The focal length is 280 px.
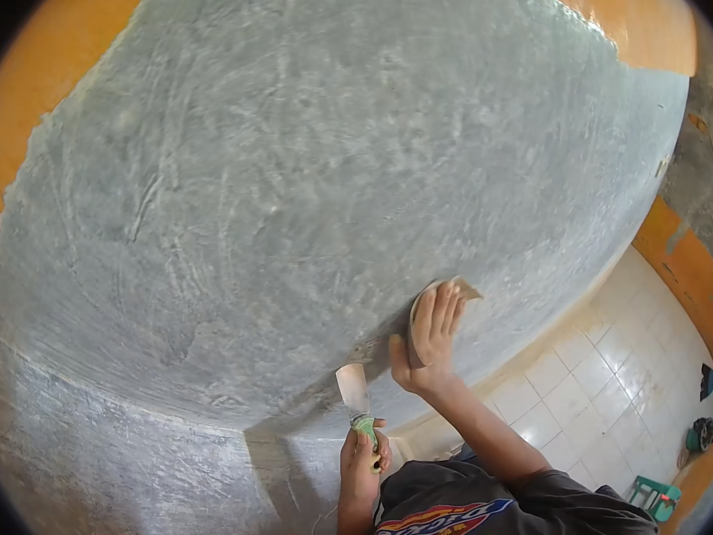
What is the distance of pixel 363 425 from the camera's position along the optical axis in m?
0.321

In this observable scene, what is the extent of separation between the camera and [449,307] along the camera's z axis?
302mm

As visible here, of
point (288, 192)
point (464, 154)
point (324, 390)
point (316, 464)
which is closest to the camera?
point (288, 192)

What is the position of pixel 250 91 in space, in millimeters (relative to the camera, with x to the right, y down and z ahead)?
(-47, -77, 96)

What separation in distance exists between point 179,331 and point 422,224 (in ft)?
0.678

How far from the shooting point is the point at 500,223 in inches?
9.77

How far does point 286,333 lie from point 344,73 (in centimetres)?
20.5

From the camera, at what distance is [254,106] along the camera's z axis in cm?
10.2

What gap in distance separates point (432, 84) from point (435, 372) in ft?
1.039

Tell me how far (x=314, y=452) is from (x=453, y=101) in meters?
0.697

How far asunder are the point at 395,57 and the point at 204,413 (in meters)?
0.408

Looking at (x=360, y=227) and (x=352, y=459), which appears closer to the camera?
(x=360, y=227)

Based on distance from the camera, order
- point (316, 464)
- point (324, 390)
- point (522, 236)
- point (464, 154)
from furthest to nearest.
point (316, 464), point (324, 390), point (522, 236), point (464, 154)

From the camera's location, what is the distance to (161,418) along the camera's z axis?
238 mm

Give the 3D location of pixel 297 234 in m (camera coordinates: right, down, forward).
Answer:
(-0.037, -0.020, 0.166)

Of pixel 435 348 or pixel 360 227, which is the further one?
pixel 435 348

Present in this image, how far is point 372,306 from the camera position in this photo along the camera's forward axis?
0.853 ft

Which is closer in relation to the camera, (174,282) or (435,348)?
(174,282)

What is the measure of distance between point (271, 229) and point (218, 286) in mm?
55

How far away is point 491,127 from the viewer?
0.523 ft

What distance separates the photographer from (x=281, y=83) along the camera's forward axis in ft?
0.326

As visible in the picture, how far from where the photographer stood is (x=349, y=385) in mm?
330

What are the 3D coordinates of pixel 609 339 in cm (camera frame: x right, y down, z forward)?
(225.4, 62.3, 159.2)
